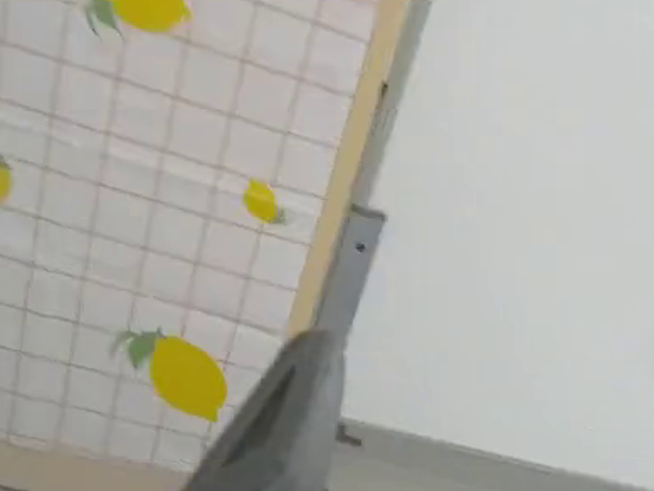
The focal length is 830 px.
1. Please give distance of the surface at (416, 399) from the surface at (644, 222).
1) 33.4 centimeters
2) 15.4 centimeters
1) 33.4 centimeters
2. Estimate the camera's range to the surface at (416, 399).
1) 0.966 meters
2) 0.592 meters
1) 0.966 meters
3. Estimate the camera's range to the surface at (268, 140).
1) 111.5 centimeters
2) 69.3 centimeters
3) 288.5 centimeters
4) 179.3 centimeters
2) 69.3 centimeters
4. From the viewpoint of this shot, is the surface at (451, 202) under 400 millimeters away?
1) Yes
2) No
2) No
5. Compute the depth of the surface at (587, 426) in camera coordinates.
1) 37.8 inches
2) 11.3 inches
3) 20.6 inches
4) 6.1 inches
1) 37.8 inches
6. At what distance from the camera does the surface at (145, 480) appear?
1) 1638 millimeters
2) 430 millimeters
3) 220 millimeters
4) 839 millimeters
4) 839 millimeters
